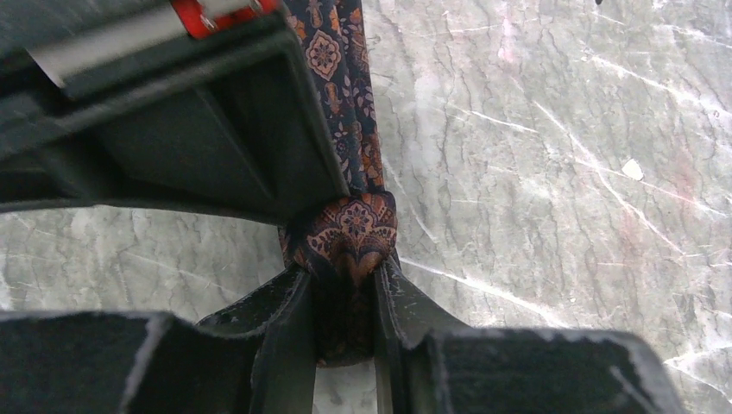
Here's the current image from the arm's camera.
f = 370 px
1. Is the spot at (96, 308) nearer to the point the photo was taken from than the spot at (476, 50)? Answer yes or no.
yes
2. How long would a straight line from the spot at (96, 308) to the spot at (407, 40) be? Give it in cm.
approximately 18.0 centimeters
3. What depth does the camera see the spot at (32, 288) at? Give it in cm.
approximately 15.0 centimeters
